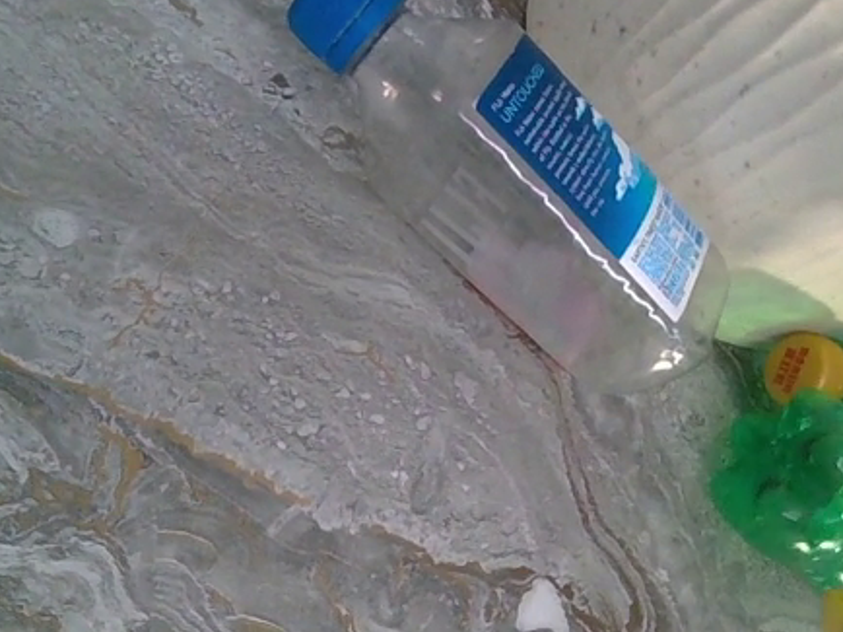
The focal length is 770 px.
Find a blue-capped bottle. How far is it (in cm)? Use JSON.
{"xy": [488, 150], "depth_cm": 20.5}
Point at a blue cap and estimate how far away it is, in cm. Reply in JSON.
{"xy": [342, 8], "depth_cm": 20.6}
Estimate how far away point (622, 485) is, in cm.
27.6
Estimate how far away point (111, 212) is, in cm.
20.0
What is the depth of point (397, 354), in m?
0.237
